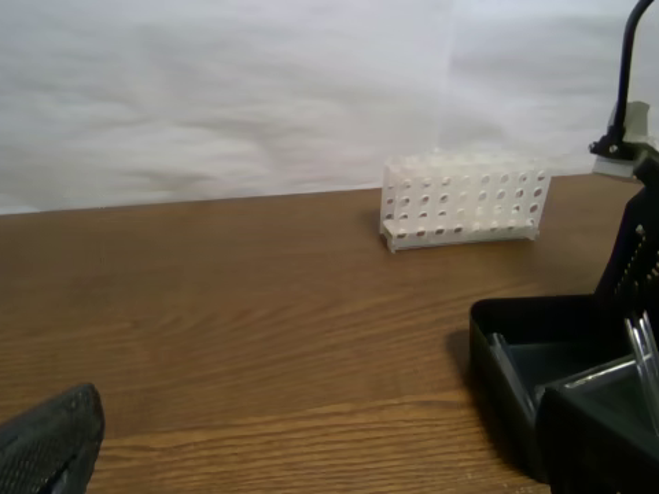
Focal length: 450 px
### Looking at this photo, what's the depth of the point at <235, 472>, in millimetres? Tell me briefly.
From where the picture was taken, the point at <235, 472> is about 266mm away.

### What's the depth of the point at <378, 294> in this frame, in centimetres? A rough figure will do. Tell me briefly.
Measured from the camera, the point at <378, 294> is 43cm away.

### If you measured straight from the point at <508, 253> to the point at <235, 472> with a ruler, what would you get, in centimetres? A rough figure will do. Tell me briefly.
The vector from the point at <508, 253> to the point at <235, 472> has a length of 37cm.

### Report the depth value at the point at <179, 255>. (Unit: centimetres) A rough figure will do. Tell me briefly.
From where the picture was taken, the point at <179, 255> is about 49cm away.

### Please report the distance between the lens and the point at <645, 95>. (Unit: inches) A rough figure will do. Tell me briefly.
Along the camera's viewing axis, the point at <645, 95> is 26in out.

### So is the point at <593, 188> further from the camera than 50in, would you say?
Nope

